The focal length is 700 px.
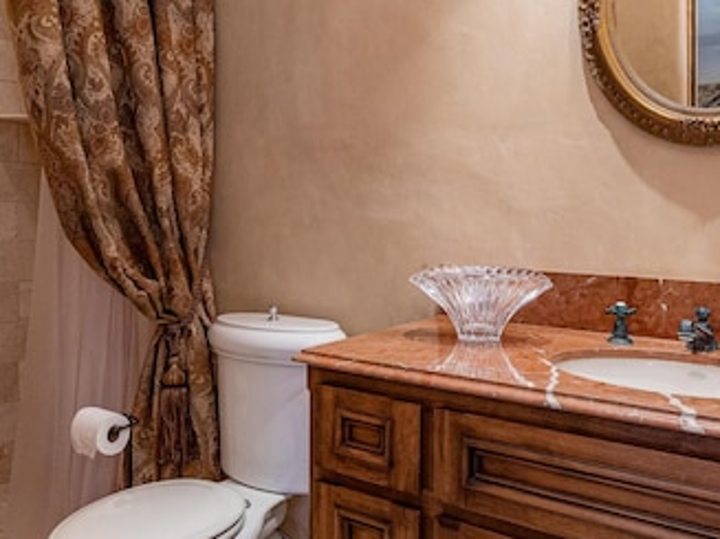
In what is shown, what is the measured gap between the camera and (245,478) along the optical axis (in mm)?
1889

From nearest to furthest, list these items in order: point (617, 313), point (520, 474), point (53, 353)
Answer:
point (520, 474)
point (617, 313)
point (53, 353)

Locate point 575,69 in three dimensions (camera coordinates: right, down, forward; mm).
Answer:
(475, -442, 1500)

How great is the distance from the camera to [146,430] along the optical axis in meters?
2.05

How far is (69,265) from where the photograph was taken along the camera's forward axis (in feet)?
6.69

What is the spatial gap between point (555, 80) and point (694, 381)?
2.28 ft

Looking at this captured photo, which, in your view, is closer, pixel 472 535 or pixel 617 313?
pixel 472 535

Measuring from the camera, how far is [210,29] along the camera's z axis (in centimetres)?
213

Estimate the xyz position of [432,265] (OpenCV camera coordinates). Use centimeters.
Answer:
(18, -1, 177)

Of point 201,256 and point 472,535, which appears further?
point 201,256

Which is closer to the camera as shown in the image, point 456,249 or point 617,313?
point 617,313

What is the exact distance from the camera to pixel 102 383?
84.3 inches

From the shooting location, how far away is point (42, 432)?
6.80 ft

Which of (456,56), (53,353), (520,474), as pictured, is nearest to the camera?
(520,474)

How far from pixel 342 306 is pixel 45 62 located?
995mm

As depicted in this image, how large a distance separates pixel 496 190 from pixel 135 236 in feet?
3.41

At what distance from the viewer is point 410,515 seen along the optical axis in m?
1.19

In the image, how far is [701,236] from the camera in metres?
1.39

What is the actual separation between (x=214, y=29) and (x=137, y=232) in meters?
0.69

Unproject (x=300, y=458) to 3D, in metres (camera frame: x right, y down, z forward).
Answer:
(-0.15, 0.49, 1.85)

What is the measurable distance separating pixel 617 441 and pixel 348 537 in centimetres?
54

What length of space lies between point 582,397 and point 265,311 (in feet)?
4.15

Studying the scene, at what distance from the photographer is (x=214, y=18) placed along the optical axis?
85.2 inches
